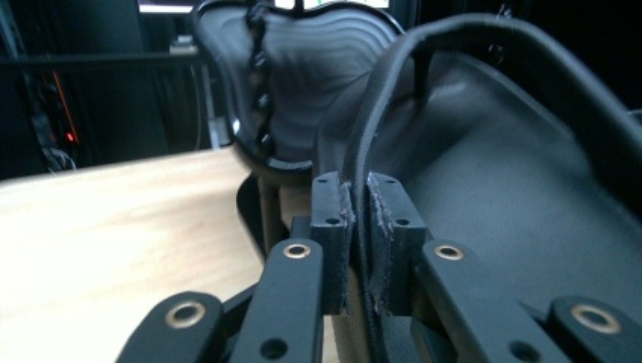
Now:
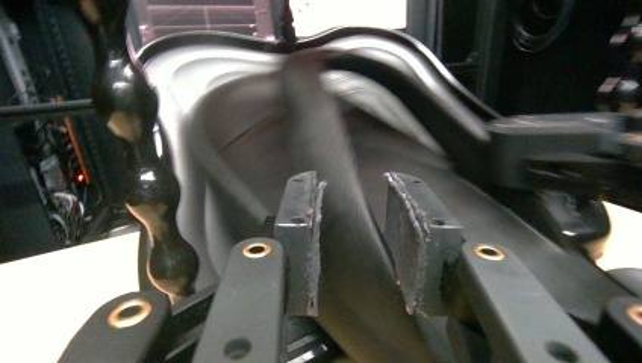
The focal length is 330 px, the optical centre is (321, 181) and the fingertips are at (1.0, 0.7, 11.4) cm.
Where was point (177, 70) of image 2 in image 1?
[222, 26]
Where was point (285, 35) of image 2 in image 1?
[295, 6]
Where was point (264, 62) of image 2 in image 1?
[282, 26]
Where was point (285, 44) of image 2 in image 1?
[294, 12]
